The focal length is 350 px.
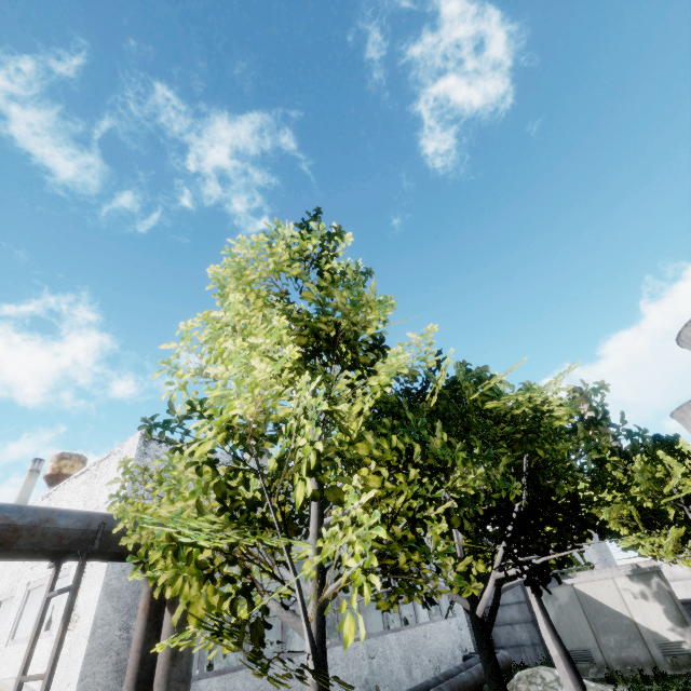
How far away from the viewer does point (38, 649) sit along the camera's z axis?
25.0 feet

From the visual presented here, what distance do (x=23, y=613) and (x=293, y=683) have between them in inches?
290

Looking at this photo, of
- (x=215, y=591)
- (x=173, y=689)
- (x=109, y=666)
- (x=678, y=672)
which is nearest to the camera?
(x=215, y=591)

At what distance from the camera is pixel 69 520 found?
18.1ft

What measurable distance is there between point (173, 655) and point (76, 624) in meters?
2.98

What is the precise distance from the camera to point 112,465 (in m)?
9.41

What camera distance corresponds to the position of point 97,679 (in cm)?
650

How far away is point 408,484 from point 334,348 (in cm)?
202

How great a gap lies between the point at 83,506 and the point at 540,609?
529 inches

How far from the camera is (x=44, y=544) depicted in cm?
528

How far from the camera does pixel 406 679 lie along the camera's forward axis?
42.0 feet

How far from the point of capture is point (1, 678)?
7586mm

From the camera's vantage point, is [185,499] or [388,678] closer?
[185,499]

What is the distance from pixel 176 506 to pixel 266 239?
4039 mm

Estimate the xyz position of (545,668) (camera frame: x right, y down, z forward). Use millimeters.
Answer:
(7513, 12131, 12961)

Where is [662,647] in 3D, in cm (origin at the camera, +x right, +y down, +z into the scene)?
(1264, 1204, 1378)

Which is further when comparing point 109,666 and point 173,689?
point 109,666

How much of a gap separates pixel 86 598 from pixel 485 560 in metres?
24.6

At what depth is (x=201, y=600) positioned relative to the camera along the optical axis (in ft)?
12.4

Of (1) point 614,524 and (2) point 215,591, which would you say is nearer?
(2) point 215,591

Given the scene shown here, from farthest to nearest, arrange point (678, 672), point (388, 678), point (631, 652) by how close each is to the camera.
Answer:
1. point (631, 652)
2. point (678, 672)
3. point (388, 678)

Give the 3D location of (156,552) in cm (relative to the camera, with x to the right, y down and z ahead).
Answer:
(-215, 234, 392)

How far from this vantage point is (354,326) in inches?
174
